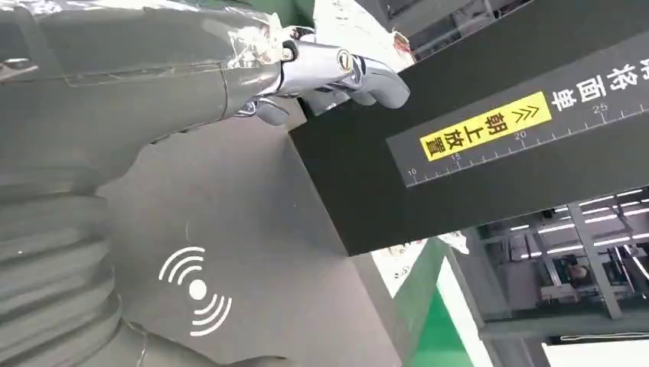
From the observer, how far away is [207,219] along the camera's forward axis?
248 mm

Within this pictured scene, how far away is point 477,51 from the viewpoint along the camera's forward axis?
263 mm

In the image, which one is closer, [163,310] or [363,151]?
[163,310]

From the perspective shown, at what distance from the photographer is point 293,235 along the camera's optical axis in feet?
1.067

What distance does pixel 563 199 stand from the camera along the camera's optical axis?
0.268 m

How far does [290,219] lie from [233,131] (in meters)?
0.100

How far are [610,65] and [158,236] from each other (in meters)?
0.328

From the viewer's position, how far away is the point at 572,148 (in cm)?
25.4

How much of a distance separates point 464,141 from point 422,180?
2.02 inches

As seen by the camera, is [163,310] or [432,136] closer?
[163,310]

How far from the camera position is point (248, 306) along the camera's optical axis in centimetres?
25.7

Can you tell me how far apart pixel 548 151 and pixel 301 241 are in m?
0.228

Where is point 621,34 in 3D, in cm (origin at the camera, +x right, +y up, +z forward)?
(20.1, 10.3, 22.2)

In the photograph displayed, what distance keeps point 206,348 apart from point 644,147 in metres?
0.336

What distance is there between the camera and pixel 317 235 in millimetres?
358

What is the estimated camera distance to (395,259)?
459mm

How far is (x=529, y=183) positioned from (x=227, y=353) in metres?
0.271

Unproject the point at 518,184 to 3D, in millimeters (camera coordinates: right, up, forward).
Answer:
(165, 1, 279)

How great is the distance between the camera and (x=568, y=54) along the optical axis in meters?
0.238

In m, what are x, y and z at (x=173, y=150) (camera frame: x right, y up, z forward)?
(-0.110, 0.026, 0.241)

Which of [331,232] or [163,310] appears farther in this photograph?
[331,232]
